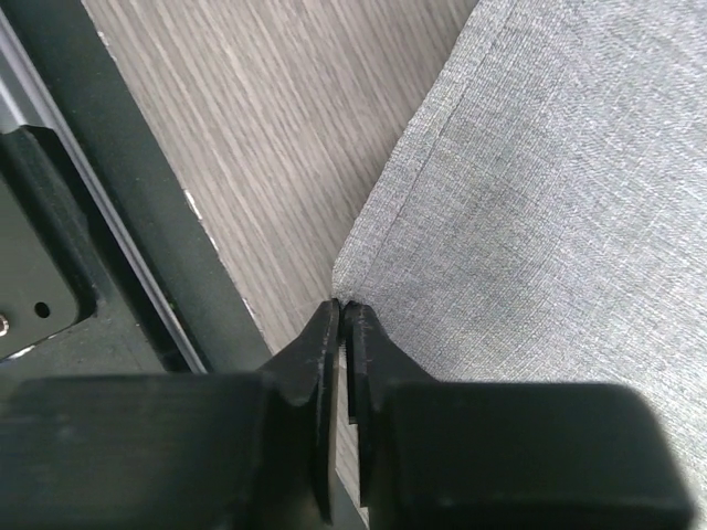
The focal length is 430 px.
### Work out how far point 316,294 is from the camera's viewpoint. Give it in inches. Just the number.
6.0

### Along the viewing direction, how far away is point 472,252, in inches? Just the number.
5.5

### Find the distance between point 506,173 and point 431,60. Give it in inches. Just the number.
1.6

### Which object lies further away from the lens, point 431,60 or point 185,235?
point 185,235

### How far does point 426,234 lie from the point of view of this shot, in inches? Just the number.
5.5

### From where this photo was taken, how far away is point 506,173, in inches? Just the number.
5.3

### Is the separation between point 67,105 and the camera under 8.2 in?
yes

